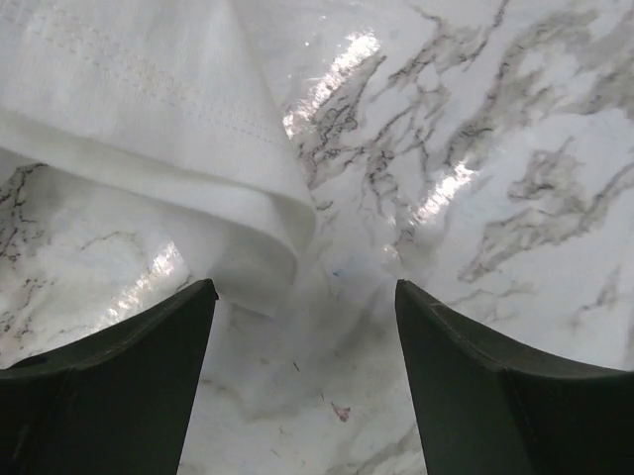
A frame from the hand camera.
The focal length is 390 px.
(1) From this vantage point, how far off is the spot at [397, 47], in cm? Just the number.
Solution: 15.5
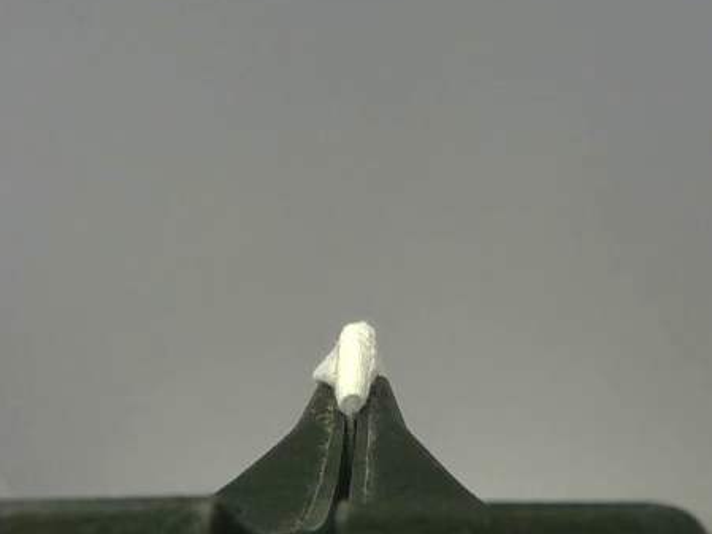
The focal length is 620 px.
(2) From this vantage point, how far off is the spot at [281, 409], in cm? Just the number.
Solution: 74.7
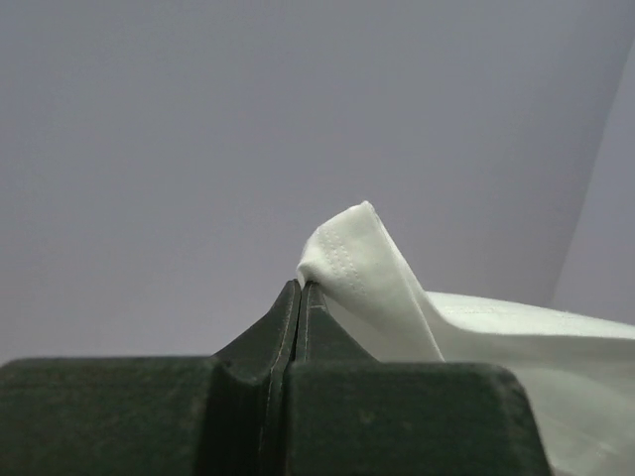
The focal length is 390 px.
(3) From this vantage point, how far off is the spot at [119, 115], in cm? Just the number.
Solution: 48.2
